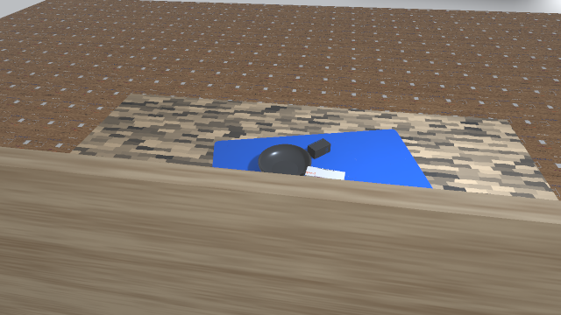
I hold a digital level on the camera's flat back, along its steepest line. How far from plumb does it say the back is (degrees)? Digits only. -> 39
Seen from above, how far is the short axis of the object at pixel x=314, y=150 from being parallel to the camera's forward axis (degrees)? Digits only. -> 35
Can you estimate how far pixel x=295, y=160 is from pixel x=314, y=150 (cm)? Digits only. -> 6
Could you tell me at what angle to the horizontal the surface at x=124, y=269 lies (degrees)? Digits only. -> 90
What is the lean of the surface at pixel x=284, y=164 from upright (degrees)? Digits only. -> 89
